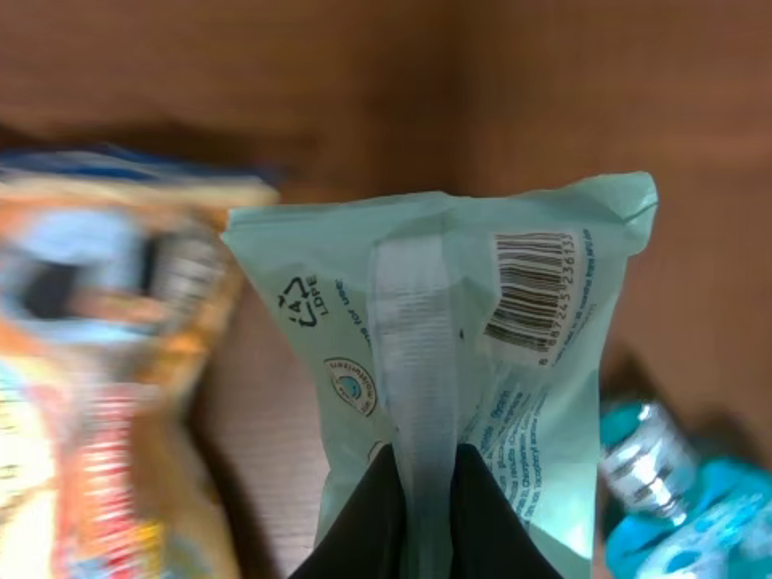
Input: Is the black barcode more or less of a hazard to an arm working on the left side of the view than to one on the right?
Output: less
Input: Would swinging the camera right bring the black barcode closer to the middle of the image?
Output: yes
